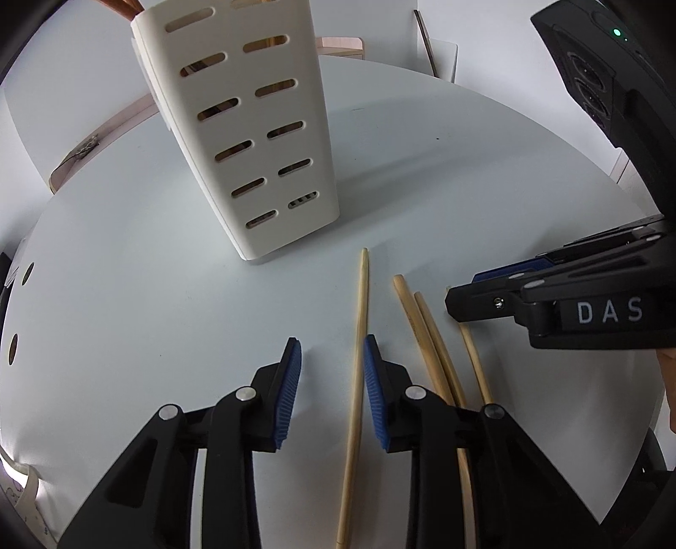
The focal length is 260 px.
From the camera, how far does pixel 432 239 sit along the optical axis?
0.224 meters

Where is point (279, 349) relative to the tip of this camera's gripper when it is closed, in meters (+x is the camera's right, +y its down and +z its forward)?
(-0.039, 0.012, 0.050)

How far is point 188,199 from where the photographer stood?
0.287 m

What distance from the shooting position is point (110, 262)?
250 millimetres

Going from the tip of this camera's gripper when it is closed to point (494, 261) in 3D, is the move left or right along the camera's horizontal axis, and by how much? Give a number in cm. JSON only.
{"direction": "right", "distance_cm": 14.9}

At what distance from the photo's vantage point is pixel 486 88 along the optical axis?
1146mm

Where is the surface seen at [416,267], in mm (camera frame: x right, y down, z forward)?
(69, -14, 209)

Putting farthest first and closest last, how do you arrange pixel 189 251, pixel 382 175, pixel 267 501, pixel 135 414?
1. pixel 382 175
2. pixel 189 251
3. pixel 135 414
4. pixel 267 501

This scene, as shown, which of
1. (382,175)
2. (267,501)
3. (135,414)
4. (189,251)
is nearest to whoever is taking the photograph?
(267,501)

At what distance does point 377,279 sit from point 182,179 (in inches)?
12.77

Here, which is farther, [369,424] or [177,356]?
[177,356]

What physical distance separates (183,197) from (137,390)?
0.808 ft

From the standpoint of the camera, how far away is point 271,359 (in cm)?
17.6

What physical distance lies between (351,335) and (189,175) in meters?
0.335

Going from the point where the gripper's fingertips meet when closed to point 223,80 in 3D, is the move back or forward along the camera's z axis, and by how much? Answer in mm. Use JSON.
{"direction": "back", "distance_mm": 31}

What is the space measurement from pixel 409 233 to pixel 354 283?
7.4 centimetres

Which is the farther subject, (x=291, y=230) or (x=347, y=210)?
(x=347, y=210)

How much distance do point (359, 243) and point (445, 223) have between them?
0.293 feet

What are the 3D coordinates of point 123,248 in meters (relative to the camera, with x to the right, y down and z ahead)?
(-0.279, -0.047, 0.259)

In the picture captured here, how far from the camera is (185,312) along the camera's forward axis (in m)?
0.201

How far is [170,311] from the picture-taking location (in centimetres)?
20.3

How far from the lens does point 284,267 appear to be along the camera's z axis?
0.218m

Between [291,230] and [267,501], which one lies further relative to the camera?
[291,230]

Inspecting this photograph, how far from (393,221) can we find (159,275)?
24.2cm

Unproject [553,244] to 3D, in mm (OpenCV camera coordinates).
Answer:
(248, -44, 212)

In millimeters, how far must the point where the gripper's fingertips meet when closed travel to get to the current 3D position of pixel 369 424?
64

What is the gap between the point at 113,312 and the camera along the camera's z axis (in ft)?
0.686
